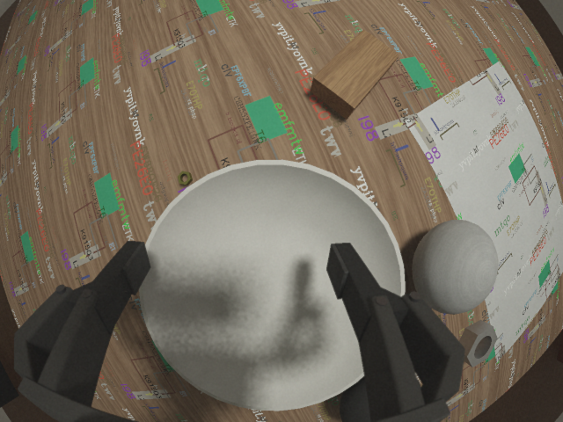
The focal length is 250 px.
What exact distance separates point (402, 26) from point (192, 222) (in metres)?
0.270

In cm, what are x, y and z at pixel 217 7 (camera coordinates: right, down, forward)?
(-5.8, -20.2, 18.0)

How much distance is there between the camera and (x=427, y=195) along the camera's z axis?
7.00 inches

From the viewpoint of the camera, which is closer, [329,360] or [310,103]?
[329,360]

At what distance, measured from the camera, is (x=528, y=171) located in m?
0.180

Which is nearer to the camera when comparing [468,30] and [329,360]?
[329,360]

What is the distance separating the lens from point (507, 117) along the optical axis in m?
0.181

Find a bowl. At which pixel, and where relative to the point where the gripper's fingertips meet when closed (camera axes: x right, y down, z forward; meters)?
(262,283), offset (0.009, 0.029, 0.053)

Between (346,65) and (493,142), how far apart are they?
6.80 inches

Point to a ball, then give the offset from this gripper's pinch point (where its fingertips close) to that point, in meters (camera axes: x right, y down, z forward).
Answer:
(455, 266), offset (0.125, 0.009, 0.001)

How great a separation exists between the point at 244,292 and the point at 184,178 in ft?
0.316

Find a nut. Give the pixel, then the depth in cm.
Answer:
(181, 178), 17.4 cm

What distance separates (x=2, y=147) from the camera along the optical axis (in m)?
0.173

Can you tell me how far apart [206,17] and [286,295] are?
260mm

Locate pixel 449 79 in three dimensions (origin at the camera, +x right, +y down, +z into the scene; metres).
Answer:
(0.168, -0.128, 0.181)

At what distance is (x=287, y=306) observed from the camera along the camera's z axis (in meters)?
0.170

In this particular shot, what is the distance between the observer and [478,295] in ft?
0.368

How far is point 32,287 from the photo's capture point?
0.560 feet

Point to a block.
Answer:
[353,73]

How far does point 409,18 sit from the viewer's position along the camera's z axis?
0.182m
